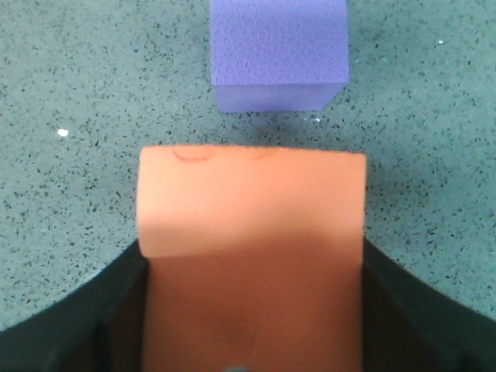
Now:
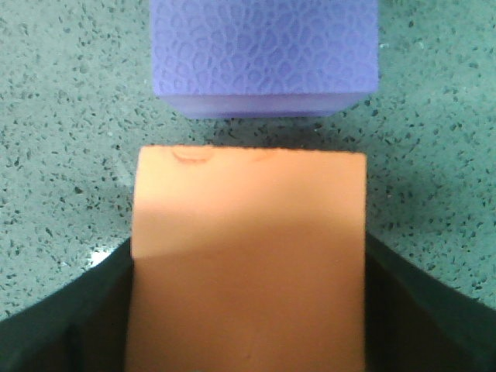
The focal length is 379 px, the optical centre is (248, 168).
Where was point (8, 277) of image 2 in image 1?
[88, 228]
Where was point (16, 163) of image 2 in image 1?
[96, 145]
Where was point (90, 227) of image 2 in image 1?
hidden
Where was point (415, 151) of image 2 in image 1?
[382, 134]
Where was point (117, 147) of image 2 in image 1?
[170, 133]
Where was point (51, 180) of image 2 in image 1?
[121, 156]
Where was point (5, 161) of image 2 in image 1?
[88, 143]
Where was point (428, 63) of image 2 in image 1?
[390, 72]
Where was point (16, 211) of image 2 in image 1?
[95, 179]
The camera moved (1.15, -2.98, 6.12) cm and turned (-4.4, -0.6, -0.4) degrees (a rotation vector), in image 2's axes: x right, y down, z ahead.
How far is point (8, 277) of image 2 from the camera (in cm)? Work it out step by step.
In image 1: (88, 228)
Lens distortion: small
Without the rotation = (88, 228) rotated by (4.4, 0.6, 0.4) degrees = (94, 197)
Shift in x = 94 − 8 = 86 px
Pixels from centre = 94 − 248 = -154 px
Depth = (focal length × move right − pixels from centre × move ahead) / shift = (379 × 1.15 − (-154) × 6.12) / 86 = (435.85 − (-942.48)) / 86 = 1378.33 / 86 = 16.0 cm
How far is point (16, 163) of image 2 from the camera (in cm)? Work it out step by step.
In image 1: (96, 145)
Lens distortion: small
Without the rotation = (96, 145) rotated by (4.4, 0.6, 0.4) degrees = (100, 115)
Shift in x = 100 − 16 = 84 px
Pixels from centre = 100 − 248 = -148 px
Depth = (focal length × move right − pixels from centre × move ahead) / shift = (379 × 1.15 − (-148) × 6.12) / 84 = (435.85 − (-905.76)) / 84 = 1341.61 / 84 = 16.0 cm
